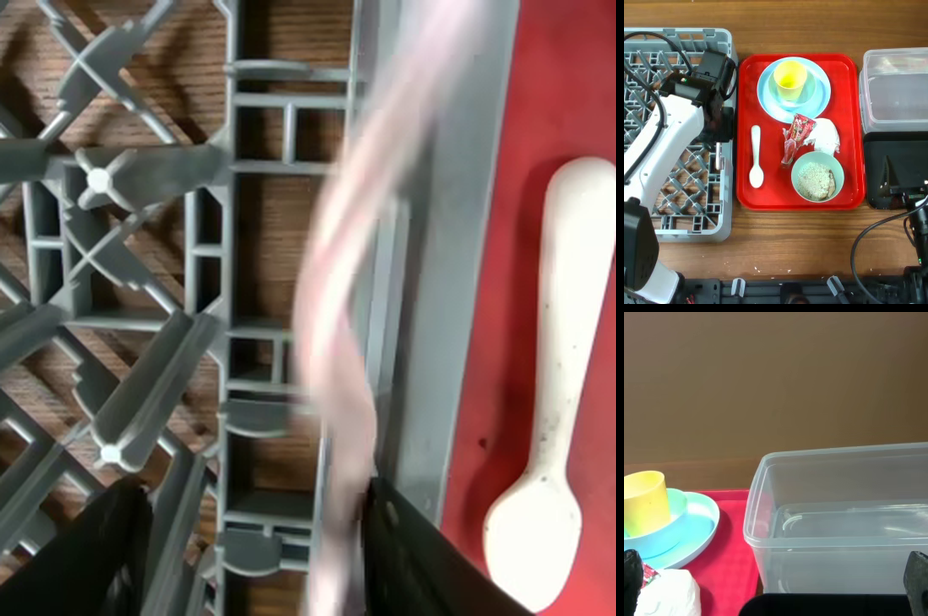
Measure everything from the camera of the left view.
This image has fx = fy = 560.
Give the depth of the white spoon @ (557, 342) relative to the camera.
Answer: That's 18.6 centimetres.
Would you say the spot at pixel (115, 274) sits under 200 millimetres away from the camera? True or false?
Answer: True
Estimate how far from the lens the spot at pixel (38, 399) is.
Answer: Approximately 20.2 centimetres.
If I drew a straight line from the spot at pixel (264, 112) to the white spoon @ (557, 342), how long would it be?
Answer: Estimated: 11.8 centimetres.
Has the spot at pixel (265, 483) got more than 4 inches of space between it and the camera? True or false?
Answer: True
